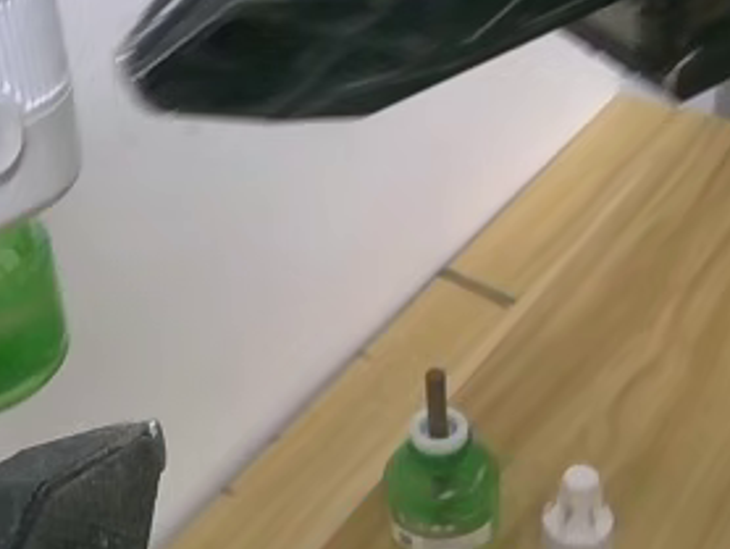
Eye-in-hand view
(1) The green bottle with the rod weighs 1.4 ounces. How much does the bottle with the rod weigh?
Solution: 1.4 ounces
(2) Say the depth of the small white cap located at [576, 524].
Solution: roughly 0.375 meters
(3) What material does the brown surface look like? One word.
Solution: Wood
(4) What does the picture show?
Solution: It shows dark gripper fingers near a white device with a green container, with a green bottle and a white cap on a wood-grain surface.
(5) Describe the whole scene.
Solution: A green bottle with a white collar and a dark rod sticking out of its top stands near a small white cap on a wood-grain surface. At the left, a white device with a green container below it is partly in view over a pale surface. Dark gripper fingers reach in from the top and the lower left.
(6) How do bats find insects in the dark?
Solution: Many bats use echolocation, making calls and listening for the echoes.
